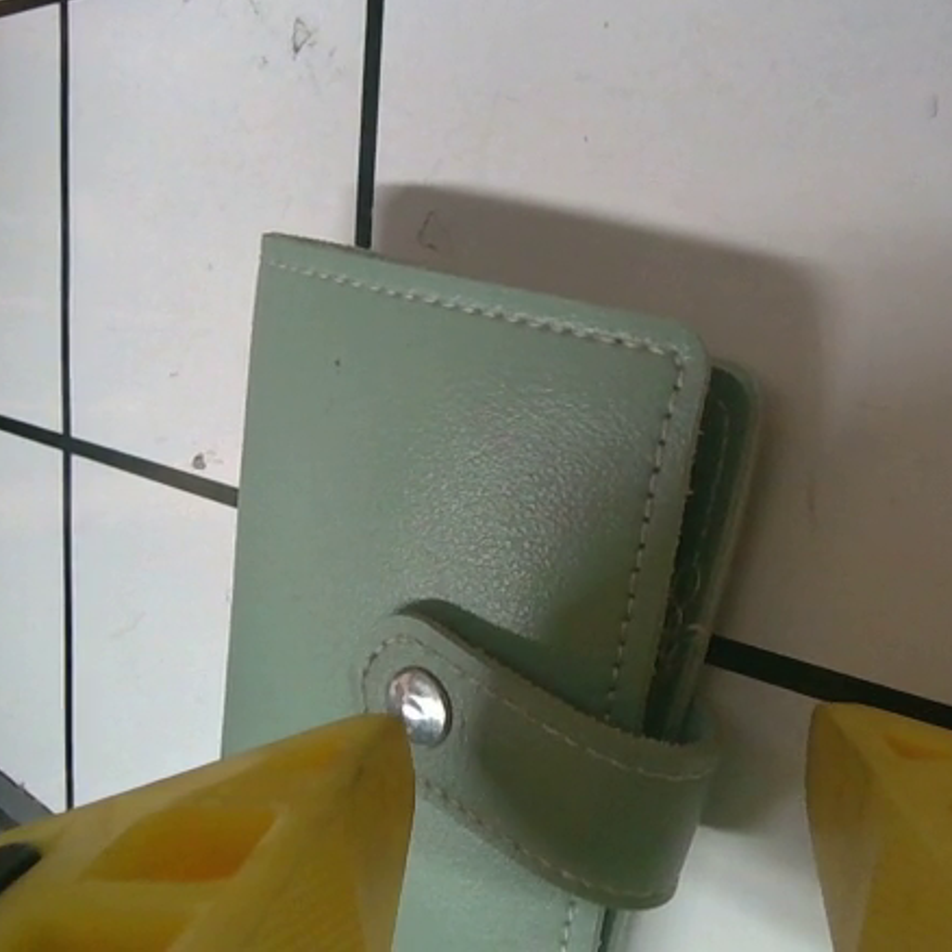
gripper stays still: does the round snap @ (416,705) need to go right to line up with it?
yes
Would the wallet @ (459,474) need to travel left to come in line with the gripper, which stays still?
no
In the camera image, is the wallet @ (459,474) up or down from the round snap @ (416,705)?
up
